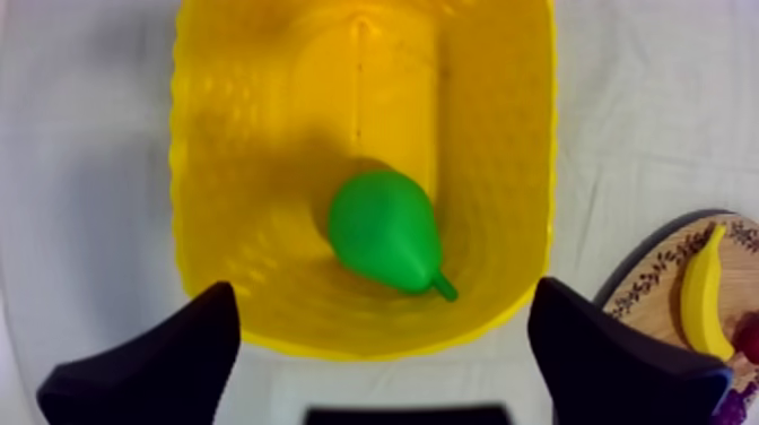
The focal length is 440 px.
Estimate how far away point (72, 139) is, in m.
0.29
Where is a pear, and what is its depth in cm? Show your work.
Position in the image: (386, 230)
Endpoints: (365, 172), (400, 291)
Size in the image = sqrt((400 - 365)^2 + (291 - 172)^2) = 124 px
Actual size: about 7.5 cm
Depth = focal length * actual size / size in the image = 440 * 7.5 / 124 = 26.6 cm
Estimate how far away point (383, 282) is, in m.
0.26
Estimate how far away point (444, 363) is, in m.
0.34
